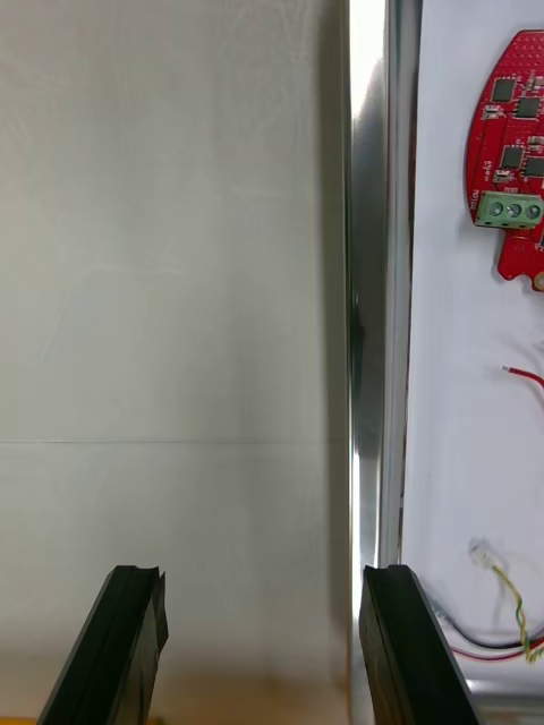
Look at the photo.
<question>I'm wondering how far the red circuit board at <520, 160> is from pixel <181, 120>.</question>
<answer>Approximately 108 millimeters.</answer>
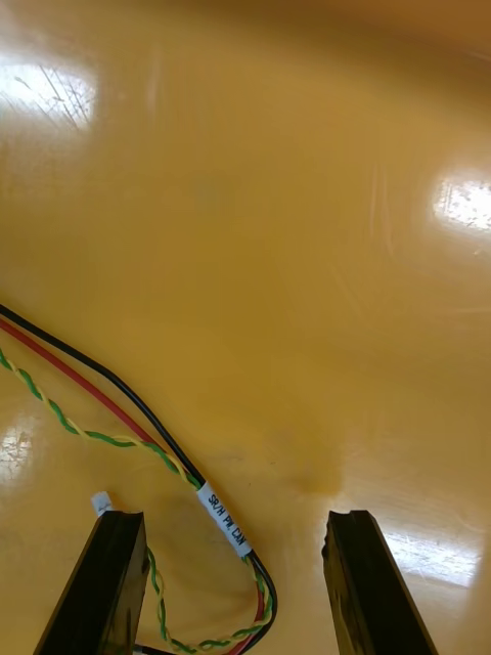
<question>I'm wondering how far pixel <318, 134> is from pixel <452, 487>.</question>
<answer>Approximately 102 millimeters.</answer>
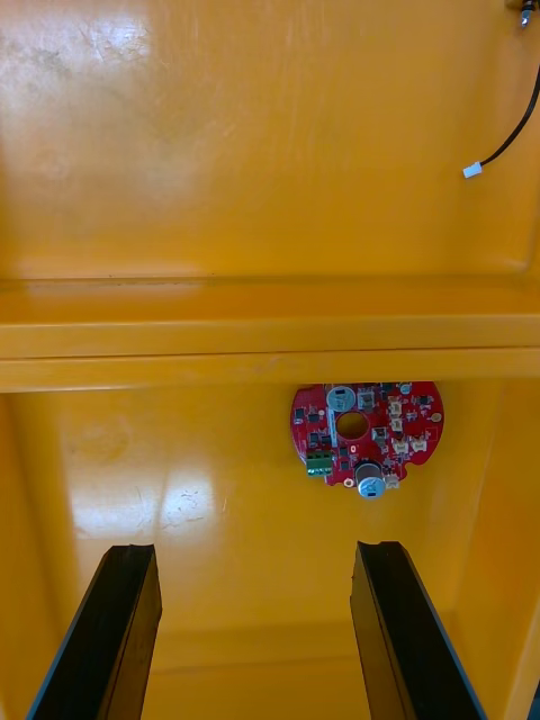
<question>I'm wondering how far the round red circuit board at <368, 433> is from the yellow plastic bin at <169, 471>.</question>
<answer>Approximately 125 millimeters.</answer>
